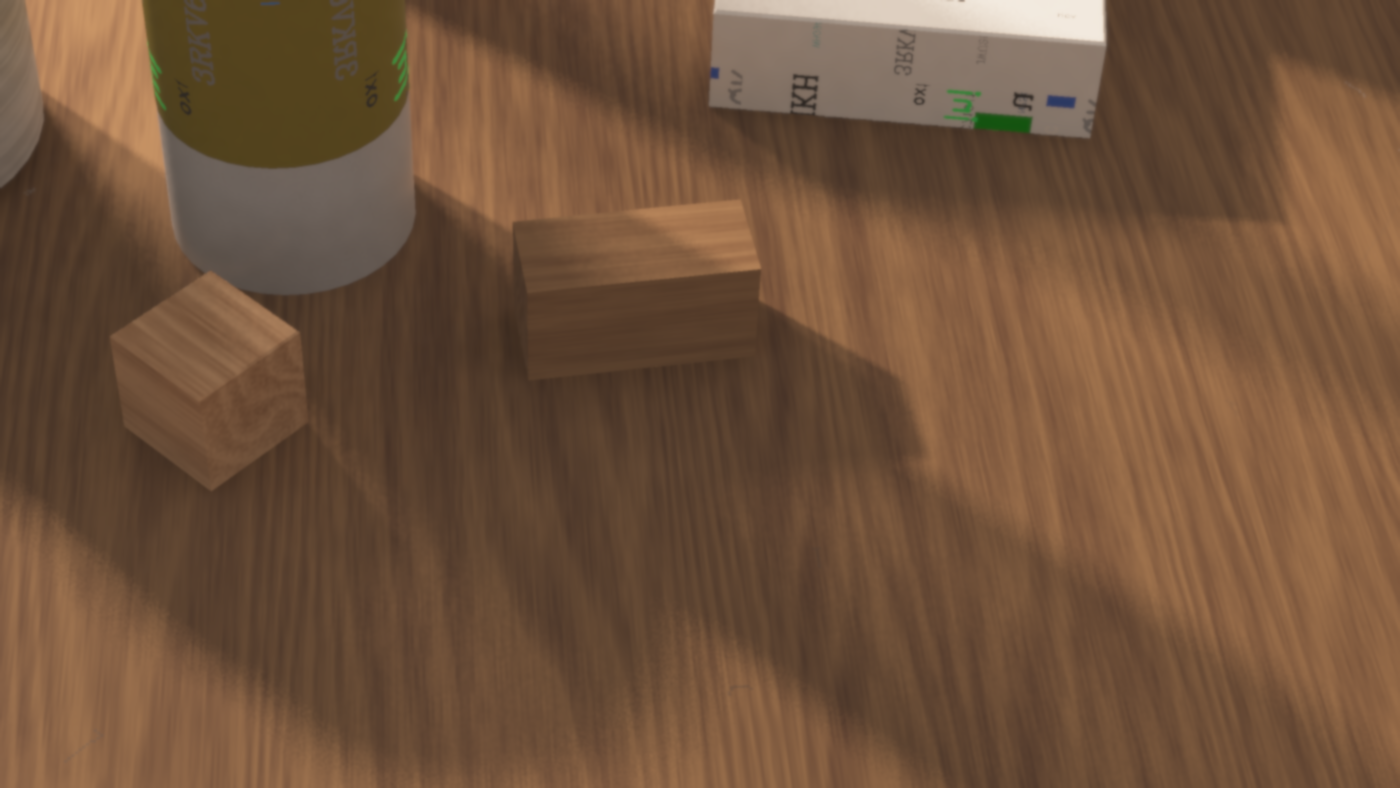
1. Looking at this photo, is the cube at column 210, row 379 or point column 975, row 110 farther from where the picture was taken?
Point column 975, row 110.
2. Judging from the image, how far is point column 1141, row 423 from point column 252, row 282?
214mm.
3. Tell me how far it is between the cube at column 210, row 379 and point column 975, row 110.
221mm.
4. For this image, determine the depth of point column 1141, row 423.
639mm.
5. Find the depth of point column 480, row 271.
667mm.
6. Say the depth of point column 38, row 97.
685mm.
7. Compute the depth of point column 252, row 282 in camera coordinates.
657mm.
